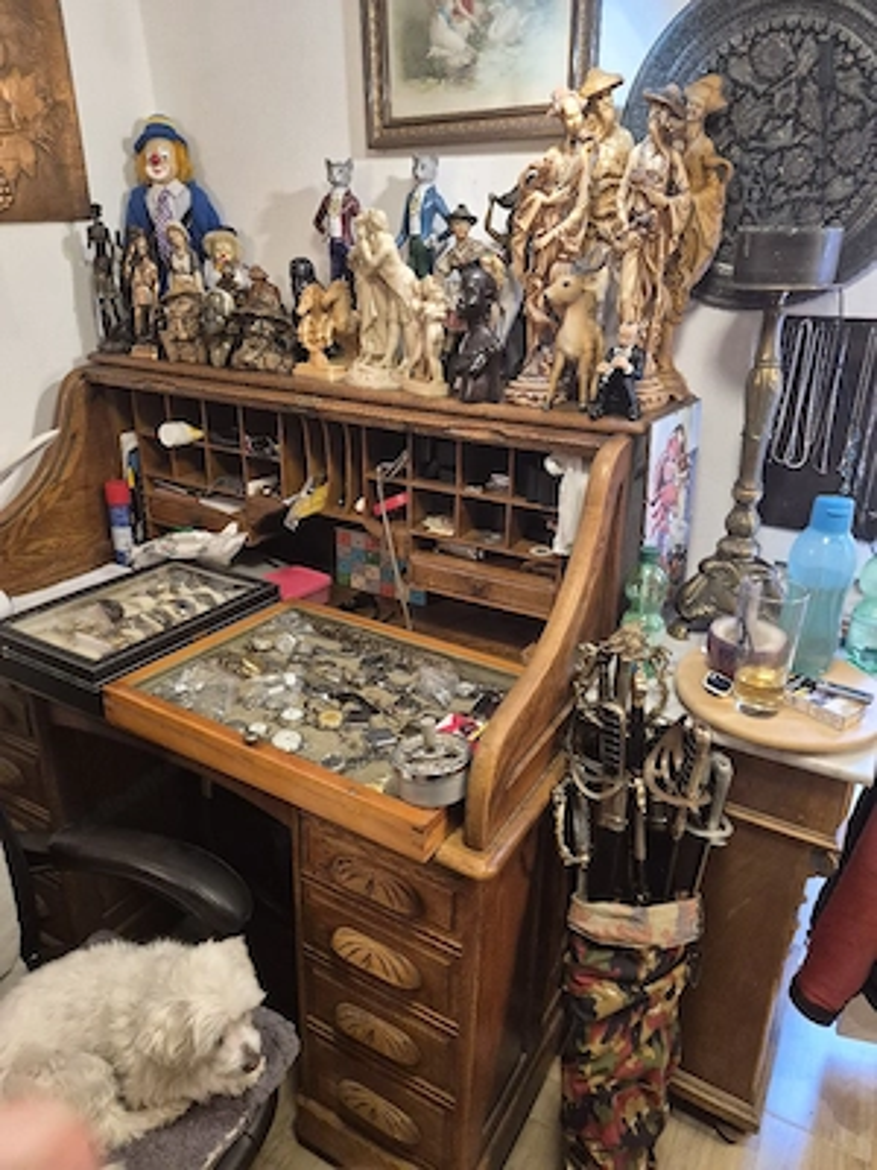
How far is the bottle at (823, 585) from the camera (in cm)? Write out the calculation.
Endpoints: (838, 494), (796, 675)
True size: about 30.1 cm
Apparent size = sqrt((838 - 796)^2 + (675 - 494)^2) = 186 px
Focal length: about 780 px
Depth = focal length * true size / apparent size = 780 * 30.1 / 186 = 126.2 cm
